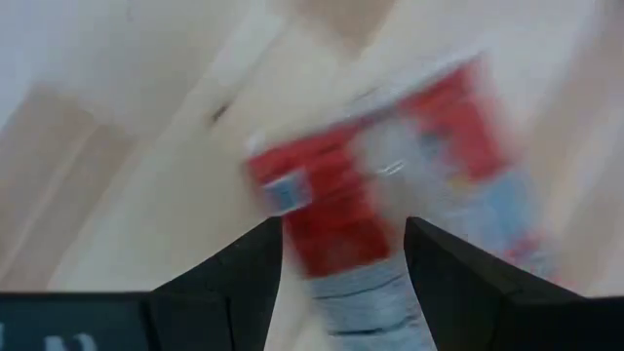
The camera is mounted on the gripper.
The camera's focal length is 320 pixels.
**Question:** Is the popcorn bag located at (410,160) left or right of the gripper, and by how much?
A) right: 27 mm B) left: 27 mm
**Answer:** A

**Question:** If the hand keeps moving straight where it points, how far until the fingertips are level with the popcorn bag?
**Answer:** 20 mm

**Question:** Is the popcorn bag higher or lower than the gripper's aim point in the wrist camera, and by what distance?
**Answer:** Up: 19 mm

